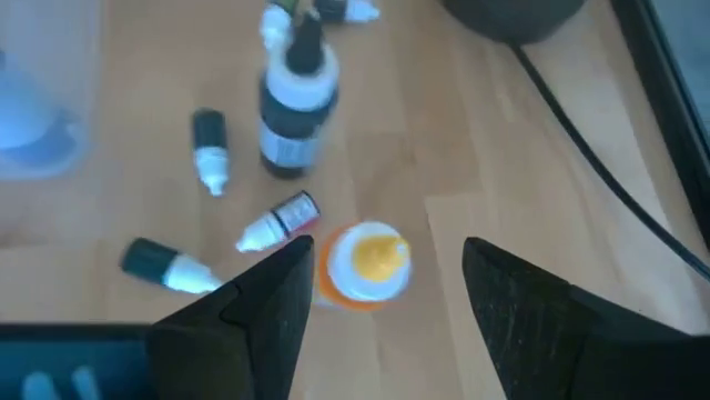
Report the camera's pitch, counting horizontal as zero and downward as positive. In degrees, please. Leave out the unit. 68
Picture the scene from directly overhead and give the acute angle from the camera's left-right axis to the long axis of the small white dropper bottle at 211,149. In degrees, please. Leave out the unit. 84
